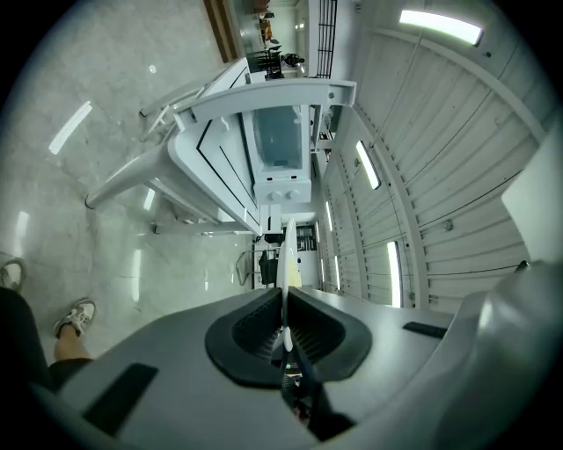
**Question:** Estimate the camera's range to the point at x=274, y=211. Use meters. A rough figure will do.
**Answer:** 1.3 m.

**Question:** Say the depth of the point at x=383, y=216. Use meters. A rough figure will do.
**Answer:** 2.3 m.

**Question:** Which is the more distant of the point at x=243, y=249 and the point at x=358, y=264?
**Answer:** The point at x=358, y=264.

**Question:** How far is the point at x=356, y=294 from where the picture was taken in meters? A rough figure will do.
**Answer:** 3.1 m.

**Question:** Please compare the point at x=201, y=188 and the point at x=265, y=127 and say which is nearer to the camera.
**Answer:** The point at x=201, y=188.

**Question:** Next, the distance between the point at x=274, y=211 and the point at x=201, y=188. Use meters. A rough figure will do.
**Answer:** 1.0 m.

